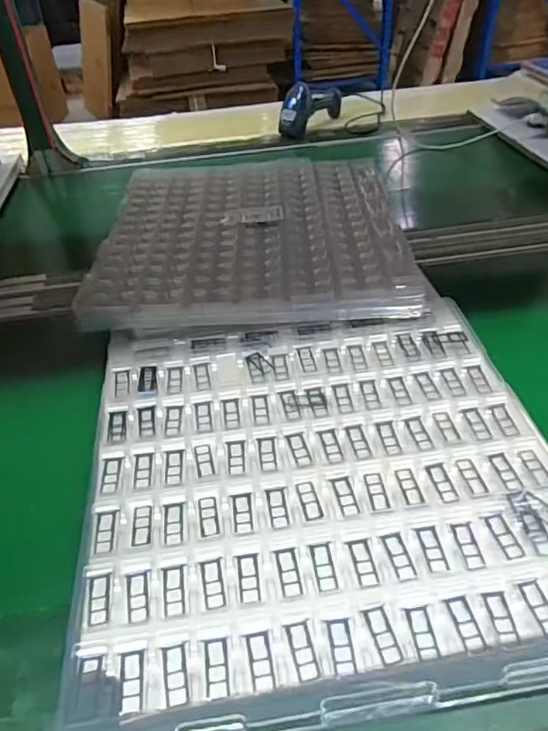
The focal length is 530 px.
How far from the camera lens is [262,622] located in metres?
0.366

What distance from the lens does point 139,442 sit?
495 mm

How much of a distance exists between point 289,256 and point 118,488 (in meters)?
0.339

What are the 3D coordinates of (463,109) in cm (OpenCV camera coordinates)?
(42.5, -57.5, 120.1)

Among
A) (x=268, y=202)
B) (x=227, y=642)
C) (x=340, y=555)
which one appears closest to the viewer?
(x=227, y=642)

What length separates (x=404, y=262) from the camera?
622 millimetres

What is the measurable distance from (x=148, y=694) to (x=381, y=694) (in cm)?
14.8

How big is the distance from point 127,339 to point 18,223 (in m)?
0.570

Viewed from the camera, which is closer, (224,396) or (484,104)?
(224,396)

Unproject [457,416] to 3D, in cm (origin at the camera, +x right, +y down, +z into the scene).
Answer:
(17.2, 4.8, 50.0)

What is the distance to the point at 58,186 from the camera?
1090 mm

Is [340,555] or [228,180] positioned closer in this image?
[340,555]

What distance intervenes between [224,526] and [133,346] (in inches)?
10.02

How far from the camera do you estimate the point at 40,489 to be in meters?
0.939

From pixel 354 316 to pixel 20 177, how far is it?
824 mm

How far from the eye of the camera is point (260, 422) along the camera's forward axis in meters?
0.510

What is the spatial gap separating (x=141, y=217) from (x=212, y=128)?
66.0cm

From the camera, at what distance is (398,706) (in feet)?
1.092

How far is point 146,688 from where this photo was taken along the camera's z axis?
343 mm

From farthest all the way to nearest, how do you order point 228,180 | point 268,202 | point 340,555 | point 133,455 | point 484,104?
point 484,104, point 228,180, point 268,202, point 133,455, point 340,555

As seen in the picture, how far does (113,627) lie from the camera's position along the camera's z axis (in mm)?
372

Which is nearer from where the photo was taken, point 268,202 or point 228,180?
point 268,202

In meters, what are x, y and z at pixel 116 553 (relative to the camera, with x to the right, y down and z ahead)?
(-0.122, 0.146, 0.415)
